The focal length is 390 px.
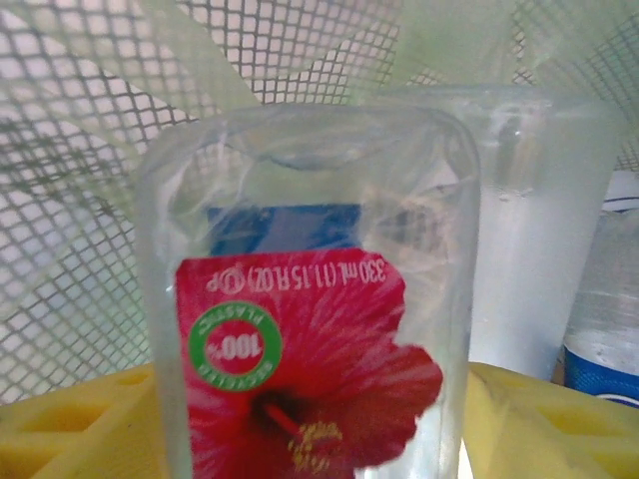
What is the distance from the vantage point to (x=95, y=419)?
70 mm

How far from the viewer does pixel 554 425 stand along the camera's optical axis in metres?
0.067

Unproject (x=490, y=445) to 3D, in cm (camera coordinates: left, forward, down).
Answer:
(-3.4, 7.6, 4.0)

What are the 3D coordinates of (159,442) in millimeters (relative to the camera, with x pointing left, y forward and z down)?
(32, 79, 41)

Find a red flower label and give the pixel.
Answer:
[300, 299]

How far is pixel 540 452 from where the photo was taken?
0.060 metres

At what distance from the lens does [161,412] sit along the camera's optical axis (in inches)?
3.14

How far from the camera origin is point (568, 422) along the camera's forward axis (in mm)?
72

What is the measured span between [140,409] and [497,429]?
6.6cm

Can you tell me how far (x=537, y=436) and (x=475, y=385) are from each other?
0.021 m

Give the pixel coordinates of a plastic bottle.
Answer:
(604, 329)

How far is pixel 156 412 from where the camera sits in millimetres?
77

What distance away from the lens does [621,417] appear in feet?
0.216

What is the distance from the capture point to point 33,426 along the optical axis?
65mm
